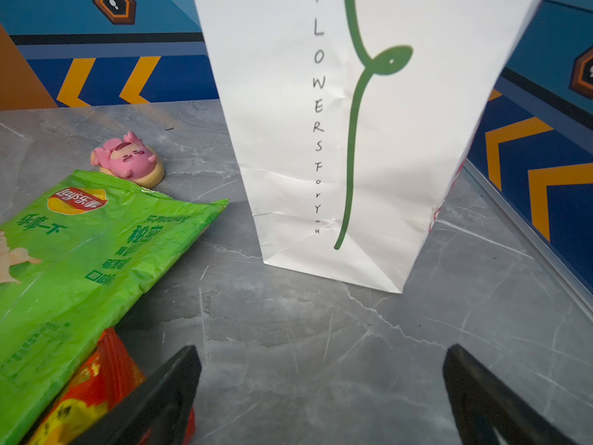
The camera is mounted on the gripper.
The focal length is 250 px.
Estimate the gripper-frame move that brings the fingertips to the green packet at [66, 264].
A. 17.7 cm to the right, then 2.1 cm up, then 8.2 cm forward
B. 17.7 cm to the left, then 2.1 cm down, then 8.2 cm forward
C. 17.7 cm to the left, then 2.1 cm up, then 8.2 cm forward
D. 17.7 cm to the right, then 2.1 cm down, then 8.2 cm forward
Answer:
B
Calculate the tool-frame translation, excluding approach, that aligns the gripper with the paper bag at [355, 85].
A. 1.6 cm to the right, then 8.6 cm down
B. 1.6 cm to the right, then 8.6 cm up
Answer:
B
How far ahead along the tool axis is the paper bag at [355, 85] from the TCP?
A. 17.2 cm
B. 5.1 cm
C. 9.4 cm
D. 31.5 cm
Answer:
B
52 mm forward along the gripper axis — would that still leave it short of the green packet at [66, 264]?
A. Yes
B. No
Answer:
A
